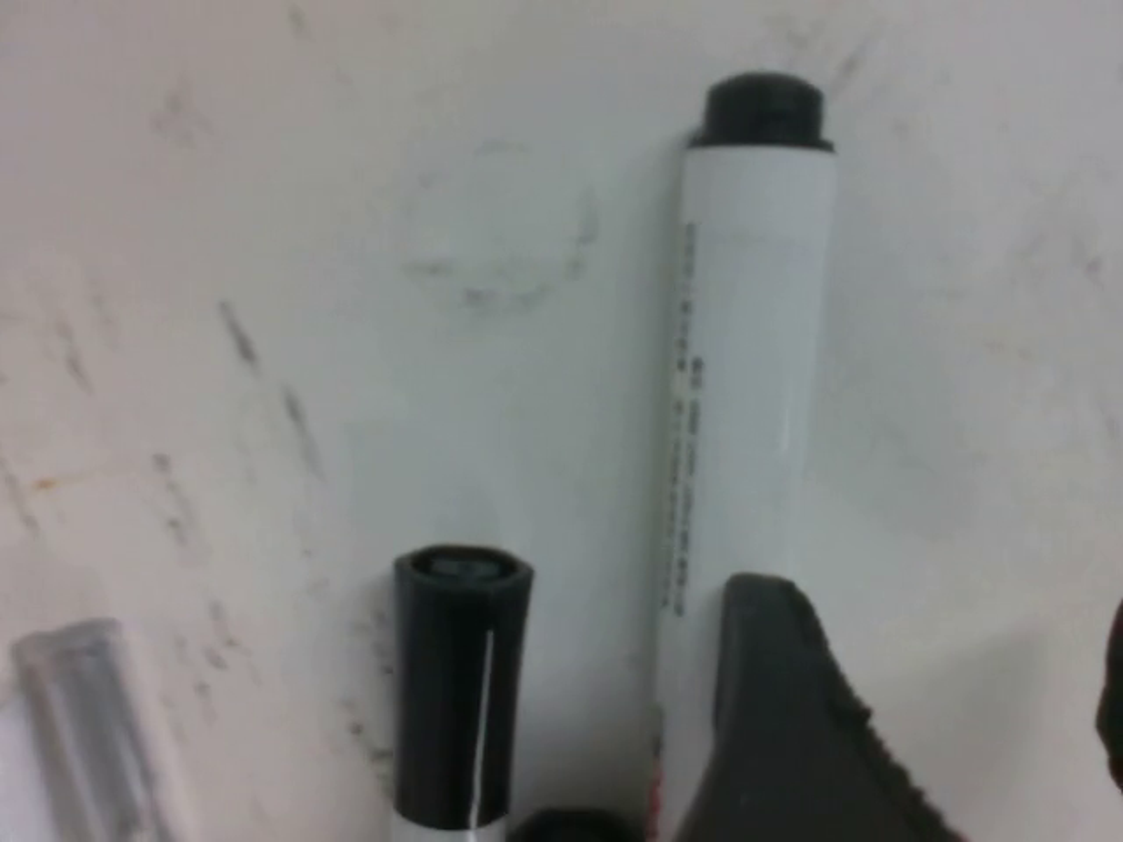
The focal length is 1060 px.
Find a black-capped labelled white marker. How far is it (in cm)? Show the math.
Location: (460, 686)
Edges: (397, 693), (516, 693)
Apparent size = 516 - 397 = 119 px
Real size ≈ 1.4 cm
Distance = focal length * real size / apparent size = 1060 * 1.4 / 119 = 12.5 cm
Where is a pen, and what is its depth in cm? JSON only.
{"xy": [746, 351], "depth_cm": 11.9}
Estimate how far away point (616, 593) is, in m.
0.133
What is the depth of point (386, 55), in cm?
12.0
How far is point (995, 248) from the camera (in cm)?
12.5
